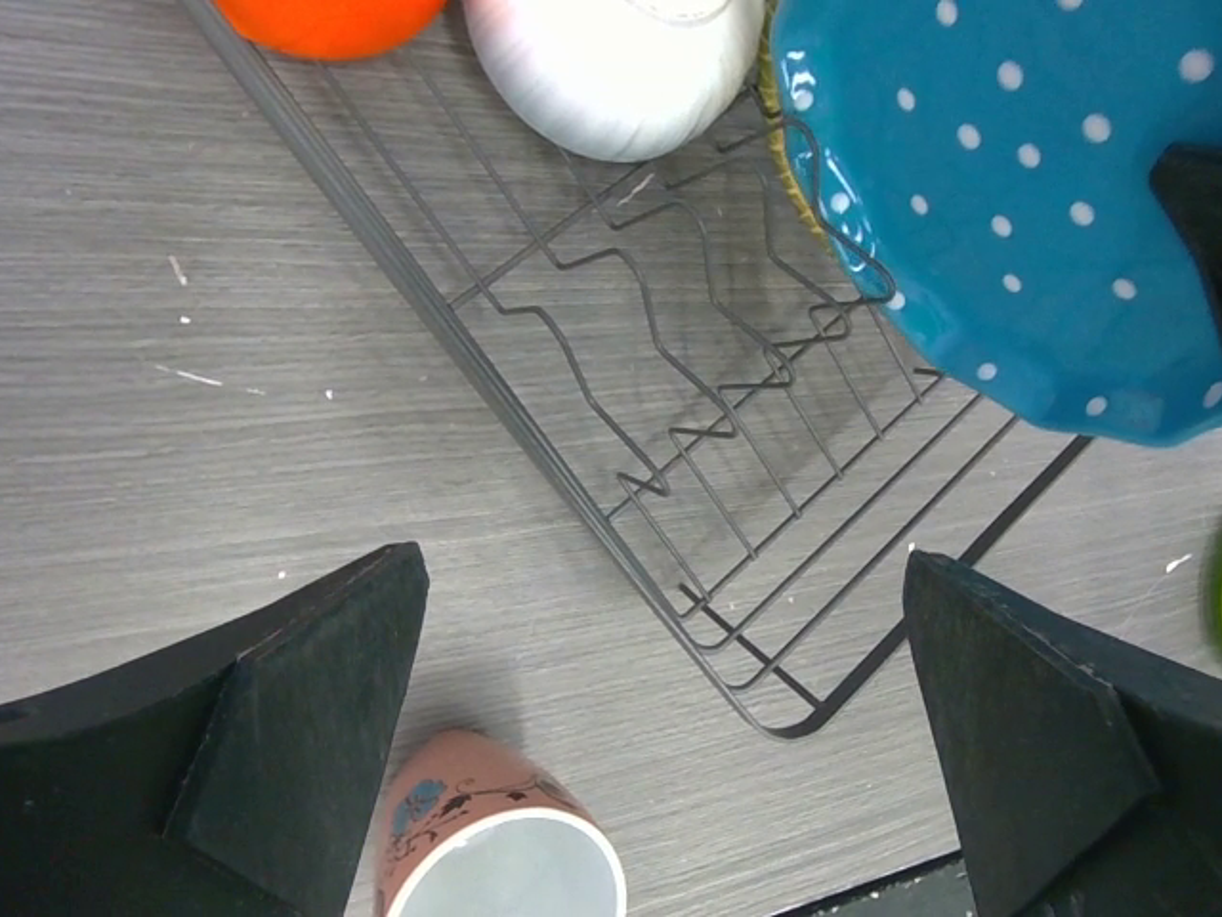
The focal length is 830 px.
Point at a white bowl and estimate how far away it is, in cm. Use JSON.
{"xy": [617, 71], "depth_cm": 29.2}
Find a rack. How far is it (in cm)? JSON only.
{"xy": [739, 428], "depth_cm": 38.5}
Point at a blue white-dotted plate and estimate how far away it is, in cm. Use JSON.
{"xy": [993, 113], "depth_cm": 25.0}
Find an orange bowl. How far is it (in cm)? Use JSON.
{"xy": [363, 37], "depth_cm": 28.6}
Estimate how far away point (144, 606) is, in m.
0.30
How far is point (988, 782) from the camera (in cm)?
11.0
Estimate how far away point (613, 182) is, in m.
0.37
